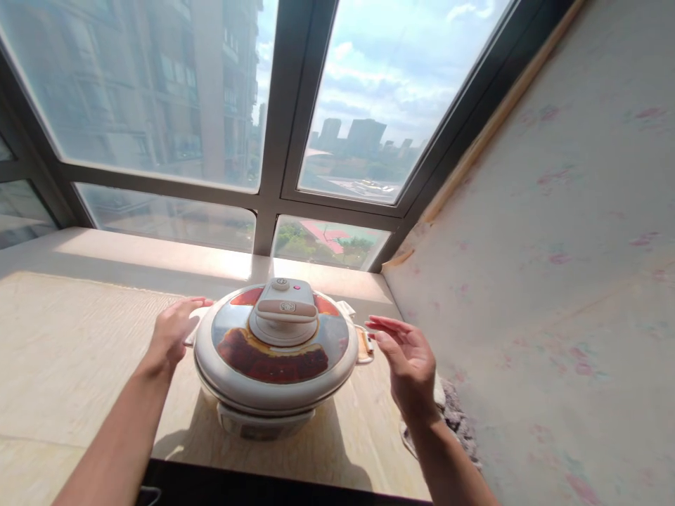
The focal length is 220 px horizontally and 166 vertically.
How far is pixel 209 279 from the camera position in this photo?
65.3 centimetres

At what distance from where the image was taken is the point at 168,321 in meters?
0.288

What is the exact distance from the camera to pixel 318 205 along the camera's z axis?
2.561 feet

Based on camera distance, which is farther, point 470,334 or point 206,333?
point 470,334

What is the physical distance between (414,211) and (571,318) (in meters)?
0.549

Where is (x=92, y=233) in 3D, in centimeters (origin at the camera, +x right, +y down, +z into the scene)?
(-101.0, -10.9, 74.5)

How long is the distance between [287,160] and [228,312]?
615 mm

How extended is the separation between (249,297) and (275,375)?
165 mm

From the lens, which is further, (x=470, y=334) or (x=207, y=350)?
(x=470, y=334)

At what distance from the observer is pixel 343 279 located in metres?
0.881

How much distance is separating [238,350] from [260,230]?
647 mm

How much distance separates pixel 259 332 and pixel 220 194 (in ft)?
2.459

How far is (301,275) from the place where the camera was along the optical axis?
847mm

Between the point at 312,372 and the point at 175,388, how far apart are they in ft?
1.111

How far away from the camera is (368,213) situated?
814 mm

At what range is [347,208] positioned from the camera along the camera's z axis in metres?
0.789

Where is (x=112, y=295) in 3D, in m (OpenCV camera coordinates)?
(-0.646, 0.164, 0.528)

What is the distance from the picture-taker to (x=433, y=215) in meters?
0.722

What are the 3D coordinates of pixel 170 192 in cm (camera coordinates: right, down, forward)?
(-109.8, -53.5, 128.2)

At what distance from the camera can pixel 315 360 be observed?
29.7 cm
